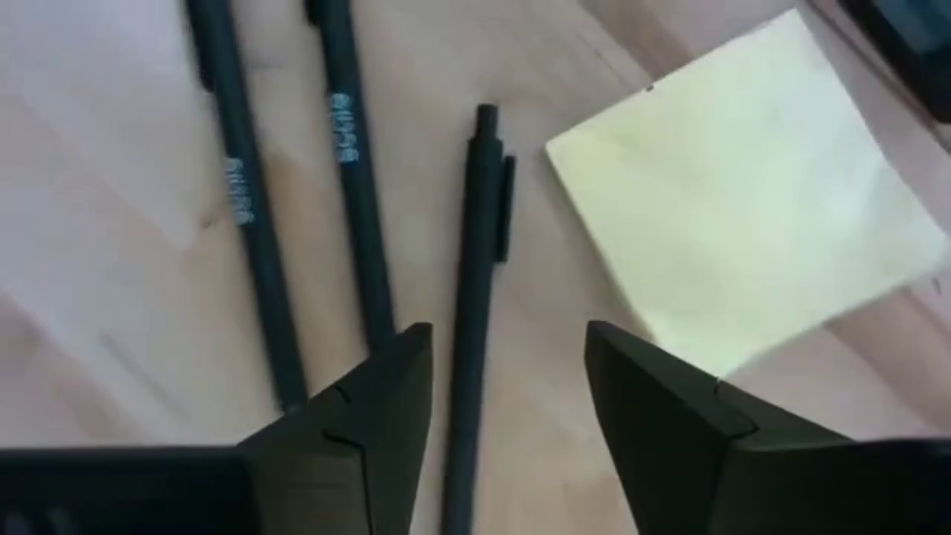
Input: From the jaws, how far left or right is the black pen at 245,165? Tell me briefly.
Output: Estimate: 7.2 centimeters left.
Input: fingertips to the black pen at 245,165, forward component along the tool axis only? Tell me briefly.
Output: Around 3.7 centimeters forward.
Input: How much up-down offset separates the black pen at 245,165 from the TCP's approach line in the tool frame? Tell me briefly.
Output: About 3.5 centimeters up.
